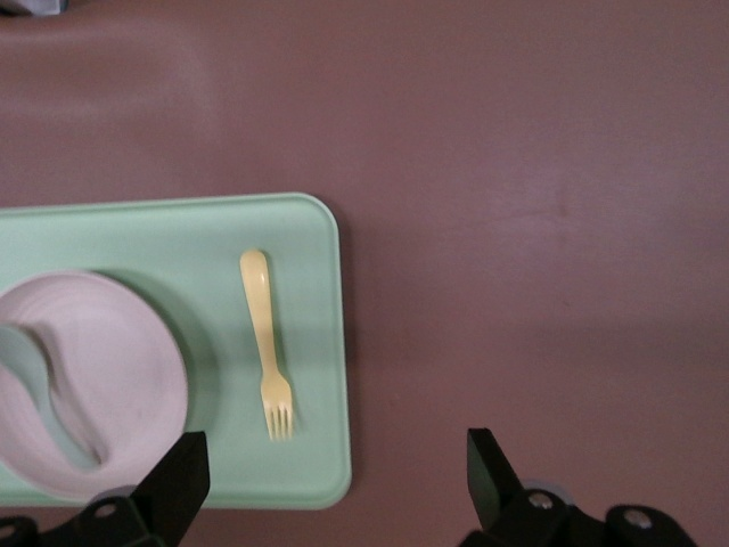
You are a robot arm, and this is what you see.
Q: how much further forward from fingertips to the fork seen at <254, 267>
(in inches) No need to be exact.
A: Roughly 8 in.
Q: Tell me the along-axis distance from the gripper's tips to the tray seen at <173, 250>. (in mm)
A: Roughly 215 mm.
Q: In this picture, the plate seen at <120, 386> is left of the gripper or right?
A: Left.
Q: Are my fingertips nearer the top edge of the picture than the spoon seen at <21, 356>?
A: No.
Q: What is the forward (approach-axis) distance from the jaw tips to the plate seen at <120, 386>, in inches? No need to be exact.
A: Roughly 9 in.
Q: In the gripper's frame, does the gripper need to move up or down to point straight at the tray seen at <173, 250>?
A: Up.
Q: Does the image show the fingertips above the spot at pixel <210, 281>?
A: No.
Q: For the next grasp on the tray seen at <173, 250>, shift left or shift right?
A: Left.
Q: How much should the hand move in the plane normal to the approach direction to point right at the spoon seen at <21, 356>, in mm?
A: 284 mm left; 34 mm down.
